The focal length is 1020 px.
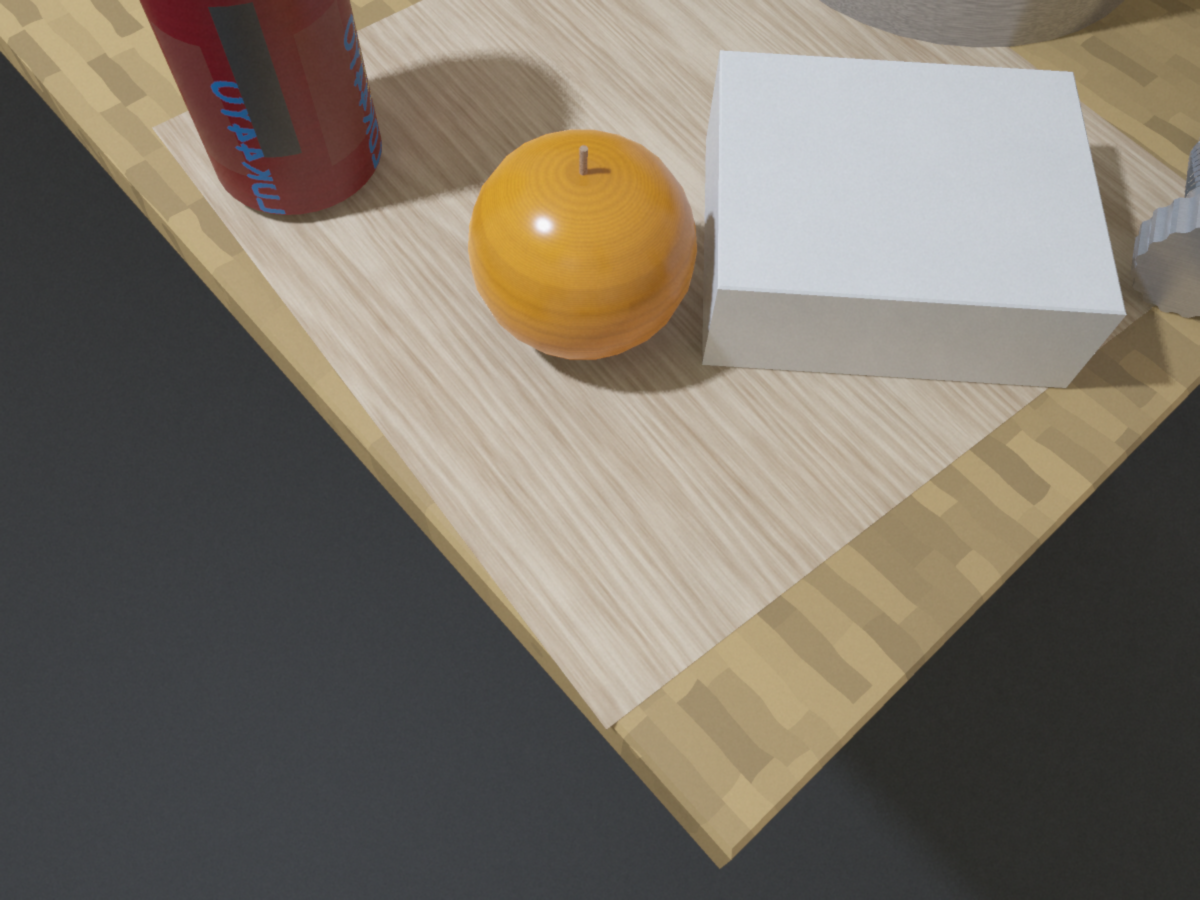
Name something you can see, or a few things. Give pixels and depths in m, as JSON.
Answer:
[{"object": "box", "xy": [903, 222], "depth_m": 0.341}]

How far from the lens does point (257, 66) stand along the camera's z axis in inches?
12.89

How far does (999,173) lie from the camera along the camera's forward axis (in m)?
0.352

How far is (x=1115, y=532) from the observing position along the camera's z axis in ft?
3.506

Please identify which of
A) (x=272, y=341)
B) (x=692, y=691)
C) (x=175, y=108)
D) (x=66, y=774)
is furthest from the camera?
(x=66, y=774)

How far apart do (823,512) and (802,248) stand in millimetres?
88

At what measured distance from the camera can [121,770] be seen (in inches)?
36.81

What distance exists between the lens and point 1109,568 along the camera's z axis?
1050 millimetres

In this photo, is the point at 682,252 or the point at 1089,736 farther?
the point at 1089,736

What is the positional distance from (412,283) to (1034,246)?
0.220 meters

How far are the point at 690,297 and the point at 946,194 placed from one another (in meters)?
0.096

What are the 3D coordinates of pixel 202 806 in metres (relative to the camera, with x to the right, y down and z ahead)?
(-0.361, 0.323, 0.922)

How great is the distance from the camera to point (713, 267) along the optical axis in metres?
0.348

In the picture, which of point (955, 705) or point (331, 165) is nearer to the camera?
point (331, 165)

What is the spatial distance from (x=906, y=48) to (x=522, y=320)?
0.791 feet

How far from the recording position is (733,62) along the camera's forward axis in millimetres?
375

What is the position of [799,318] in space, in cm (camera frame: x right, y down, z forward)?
(6.7, -4.4, 33.9)

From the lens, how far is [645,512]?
13.43 inches
